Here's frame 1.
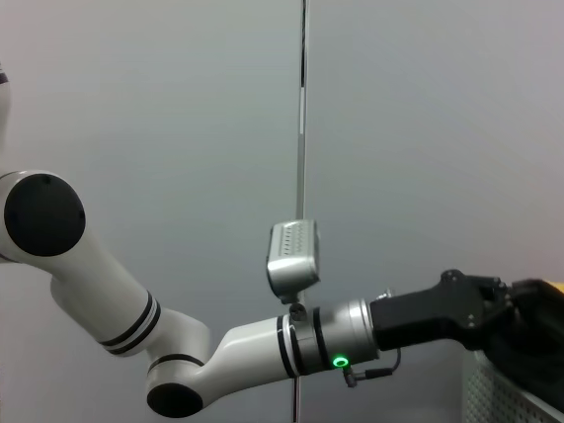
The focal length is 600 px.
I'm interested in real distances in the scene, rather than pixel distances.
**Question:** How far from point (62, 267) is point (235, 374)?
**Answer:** About 16.8 cm

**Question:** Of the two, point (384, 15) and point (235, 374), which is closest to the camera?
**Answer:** Point (235, 374)

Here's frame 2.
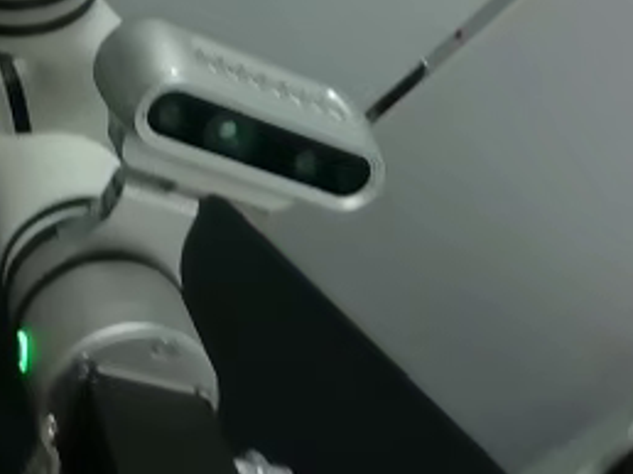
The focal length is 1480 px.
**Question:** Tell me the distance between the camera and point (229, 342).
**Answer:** About 82.7 cm

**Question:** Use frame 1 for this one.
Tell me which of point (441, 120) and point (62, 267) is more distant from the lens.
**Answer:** Point (441, 120)

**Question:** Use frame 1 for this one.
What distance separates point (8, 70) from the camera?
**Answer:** About 72.8 cm

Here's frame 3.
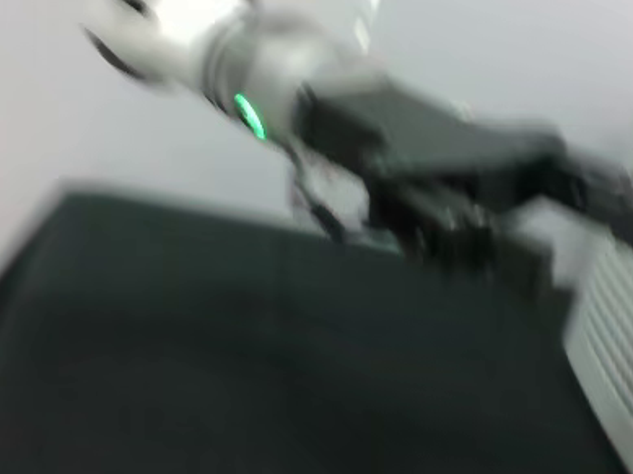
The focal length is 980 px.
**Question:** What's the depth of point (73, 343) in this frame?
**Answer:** About 59.4 cm

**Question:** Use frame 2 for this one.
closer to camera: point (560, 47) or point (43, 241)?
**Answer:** Point (43, 241)

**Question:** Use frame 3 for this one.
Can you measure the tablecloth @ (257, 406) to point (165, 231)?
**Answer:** About 20.4 cm

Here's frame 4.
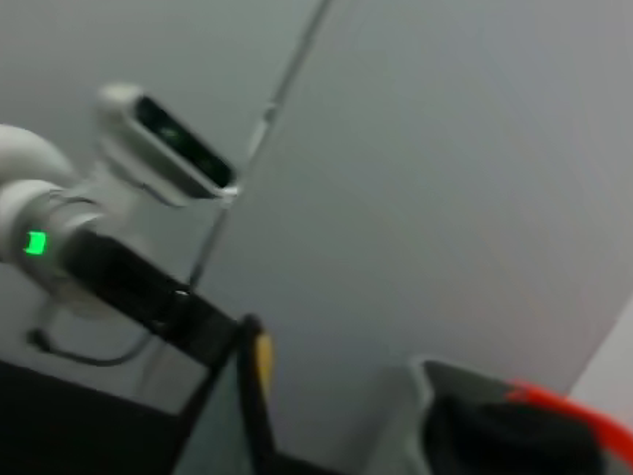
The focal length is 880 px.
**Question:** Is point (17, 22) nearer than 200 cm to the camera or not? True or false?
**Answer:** True

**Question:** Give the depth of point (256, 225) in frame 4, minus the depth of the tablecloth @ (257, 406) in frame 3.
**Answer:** 19.7 cm

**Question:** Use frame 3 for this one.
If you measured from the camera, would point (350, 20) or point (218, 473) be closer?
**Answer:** Point (218, 473)

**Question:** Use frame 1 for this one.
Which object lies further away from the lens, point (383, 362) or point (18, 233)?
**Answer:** Point (383, 362)

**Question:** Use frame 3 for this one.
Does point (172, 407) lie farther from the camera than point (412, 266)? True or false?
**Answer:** False

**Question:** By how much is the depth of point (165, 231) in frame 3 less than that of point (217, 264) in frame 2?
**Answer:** 11.8 cm

